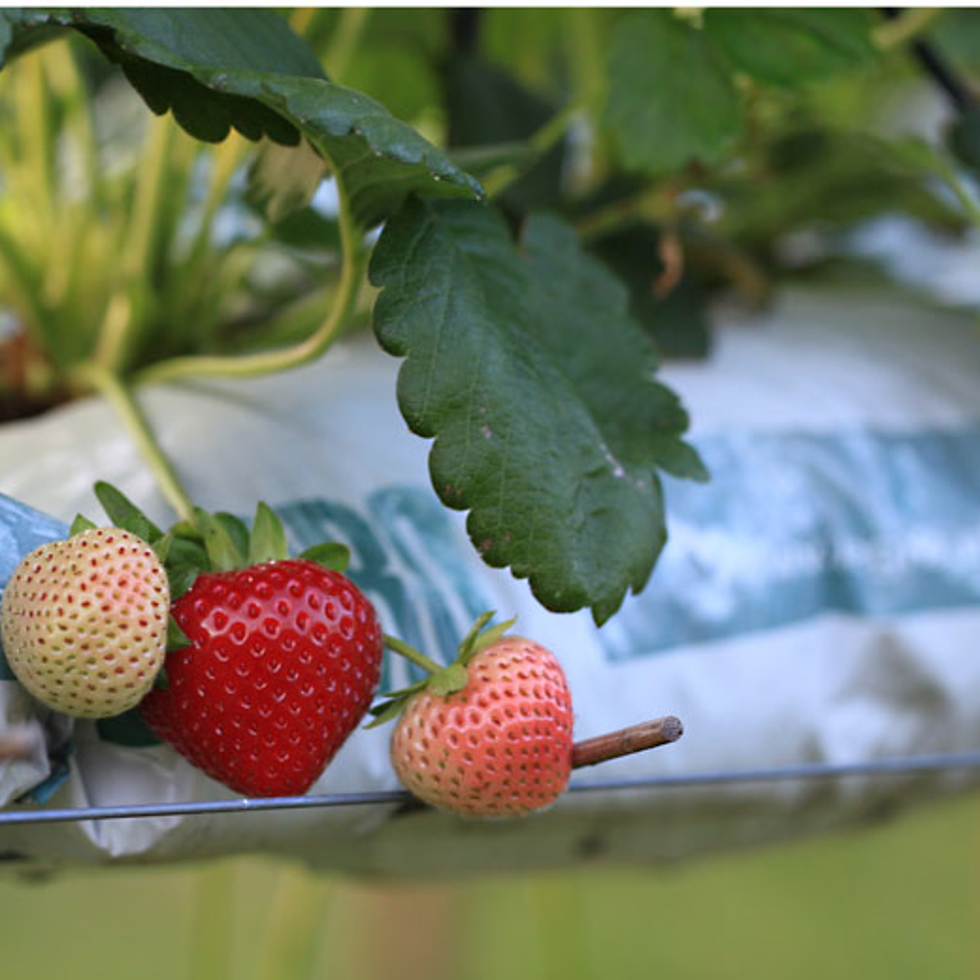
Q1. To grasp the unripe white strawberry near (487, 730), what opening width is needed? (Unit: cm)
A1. 2.7 centimetres

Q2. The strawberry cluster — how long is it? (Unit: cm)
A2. 8.6 centimetres

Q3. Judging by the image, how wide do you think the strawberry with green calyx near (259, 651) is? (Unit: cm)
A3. 3.7 centimetres

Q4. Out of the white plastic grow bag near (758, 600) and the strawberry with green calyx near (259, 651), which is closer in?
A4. the strawberry with green calyx

